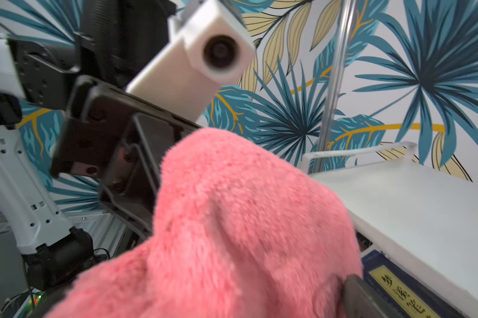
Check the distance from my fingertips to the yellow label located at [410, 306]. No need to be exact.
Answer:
26 cm, roughly.
